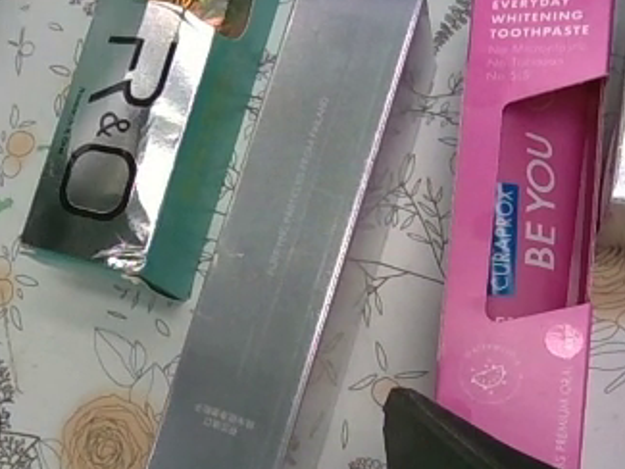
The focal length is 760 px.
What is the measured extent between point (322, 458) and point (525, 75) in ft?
0.416

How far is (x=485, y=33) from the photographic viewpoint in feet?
0.751

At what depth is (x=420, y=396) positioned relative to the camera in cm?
13.8

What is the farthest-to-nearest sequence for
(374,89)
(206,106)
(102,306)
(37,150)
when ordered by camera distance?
(37,150) > (102,306) > (206,106) > (374,89)

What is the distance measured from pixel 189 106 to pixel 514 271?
0.350 ft

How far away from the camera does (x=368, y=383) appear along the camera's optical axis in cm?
24.1

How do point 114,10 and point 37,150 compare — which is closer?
point 114,10

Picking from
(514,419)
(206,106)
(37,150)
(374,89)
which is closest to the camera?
(514,419)

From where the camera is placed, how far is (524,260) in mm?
214

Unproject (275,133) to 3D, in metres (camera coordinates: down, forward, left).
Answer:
(-0.029, 0.222, 0.011)

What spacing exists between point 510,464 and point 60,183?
0.176m

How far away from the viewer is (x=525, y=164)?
223 mm

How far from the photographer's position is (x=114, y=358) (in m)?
0.261

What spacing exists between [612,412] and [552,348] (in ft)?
0.130

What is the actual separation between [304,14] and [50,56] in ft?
0.409

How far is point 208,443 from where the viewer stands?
0.202 meters

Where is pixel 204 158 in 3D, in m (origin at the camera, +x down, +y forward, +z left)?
(-0.025, 0.251, 0.036)

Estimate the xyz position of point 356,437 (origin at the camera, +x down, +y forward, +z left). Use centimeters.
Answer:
(6.4, 23.7, -1.4)

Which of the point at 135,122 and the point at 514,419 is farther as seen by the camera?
the point at 135,122

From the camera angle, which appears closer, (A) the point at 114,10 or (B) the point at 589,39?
(B) the point at 589,39

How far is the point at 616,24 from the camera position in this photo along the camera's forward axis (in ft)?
0.834

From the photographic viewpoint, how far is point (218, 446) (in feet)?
0.660

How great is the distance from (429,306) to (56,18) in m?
0.190
